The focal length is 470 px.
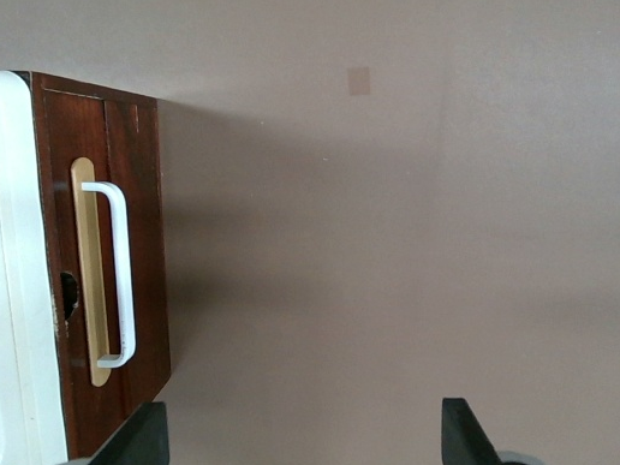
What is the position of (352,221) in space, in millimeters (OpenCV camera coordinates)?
(50, -13, 544)

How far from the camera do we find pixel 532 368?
0.56m

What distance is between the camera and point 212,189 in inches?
21.82

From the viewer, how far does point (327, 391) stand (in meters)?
0.59

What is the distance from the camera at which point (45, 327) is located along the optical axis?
36.7cm

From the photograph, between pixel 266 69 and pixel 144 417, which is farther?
pixel 266 69

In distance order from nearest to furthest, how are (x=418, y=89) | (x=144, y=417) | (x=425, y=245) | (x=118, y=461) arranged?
(x=118, y=461) < (x=144, y=417) < (x=418, y=89) < (x=425, y=245)

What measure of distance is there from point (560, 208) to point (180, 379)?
511 mm

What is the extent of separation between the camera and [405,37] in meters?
0.50

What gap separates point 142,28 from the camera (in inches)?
20.72

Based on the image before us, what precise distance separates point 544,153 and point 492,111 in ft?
0.25

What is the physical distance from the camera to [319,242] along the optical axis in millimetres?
553

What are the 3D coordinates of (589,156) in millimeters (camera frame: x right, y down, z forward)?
(312, -84, 501)

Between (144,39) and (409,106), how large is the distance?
303mm

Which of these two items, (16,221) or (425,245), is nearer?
(16,221)

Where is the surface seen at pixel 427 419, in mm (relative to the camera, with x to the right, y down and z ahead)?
(150, 240, 585)

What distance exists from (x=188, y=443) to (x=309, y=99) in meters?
0.47

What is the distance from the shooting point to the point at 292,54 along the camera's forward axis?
1.687 feet

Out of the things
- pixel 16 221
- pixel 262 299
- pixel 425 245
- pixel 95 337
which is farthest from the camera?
pixel 262 299

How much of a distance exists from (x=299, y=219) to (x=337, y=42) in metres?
0.20

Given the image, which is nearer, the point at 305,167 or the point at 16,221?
the point at 16,221

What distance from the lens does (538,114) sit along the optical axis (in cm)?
49.8

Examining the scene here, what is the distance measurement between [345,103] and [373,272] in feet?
0.65
